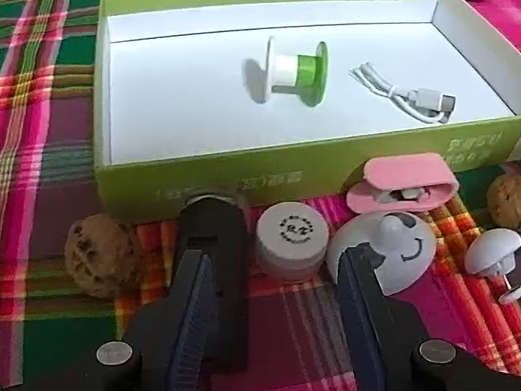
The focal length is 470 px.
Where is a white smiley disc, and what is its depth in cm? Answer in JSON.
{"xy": [386, 241], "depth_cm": 16.4}
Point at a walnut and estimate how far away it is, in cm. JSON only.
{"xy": [102, 252], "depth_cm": 14.9}
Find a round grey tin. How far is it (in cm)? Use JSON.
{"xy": [291, 234], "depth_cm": 17.0}
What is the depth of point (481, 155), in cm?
22.0
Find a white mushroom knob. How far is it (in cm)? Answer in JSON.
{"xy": [493, 252], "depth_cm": 16.7}
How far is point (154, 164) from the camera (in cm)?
16.4
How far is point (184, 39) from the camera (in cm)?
29.1
